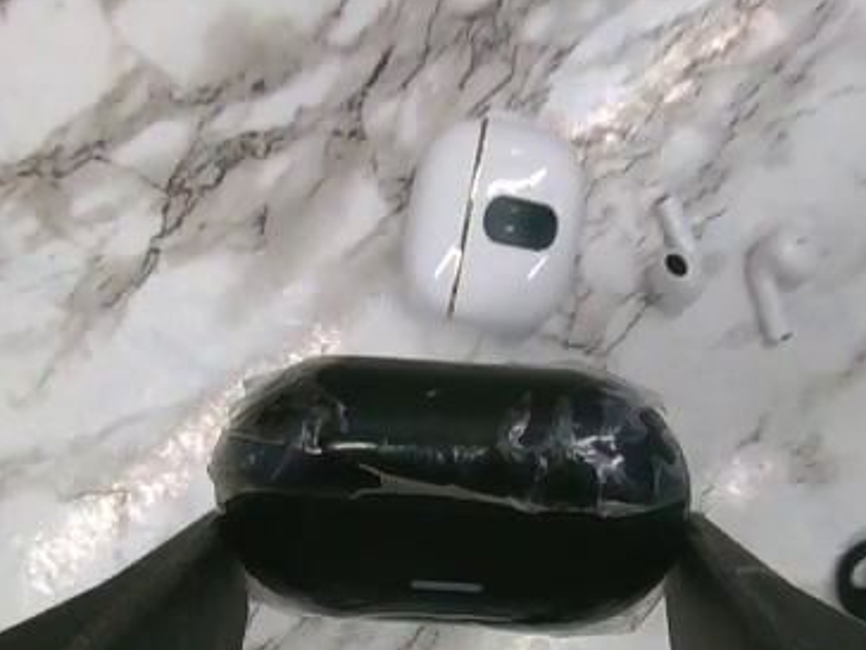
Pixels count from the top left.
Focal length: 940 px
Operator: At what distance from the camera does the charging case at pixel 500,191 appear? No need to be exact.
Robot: Close to 9 inches.
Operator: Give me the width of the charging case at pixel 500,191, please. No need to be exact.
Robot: I'd put it at 2 inches.
